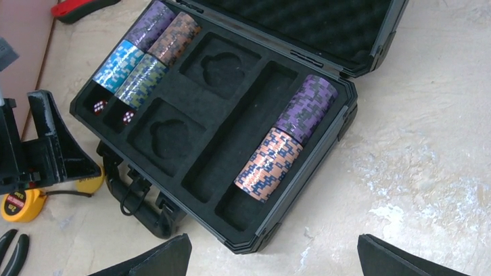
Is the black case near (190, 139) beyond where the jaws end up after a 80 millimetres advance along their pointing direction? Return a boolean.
True
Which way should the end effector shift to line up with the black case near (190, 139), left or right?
Left.
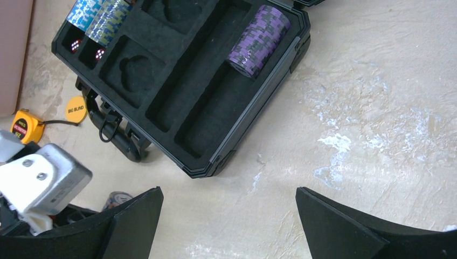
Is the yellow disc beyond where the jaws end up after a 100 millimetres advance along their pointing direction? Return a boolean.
True
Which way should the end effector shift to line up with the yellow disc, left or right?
Left.
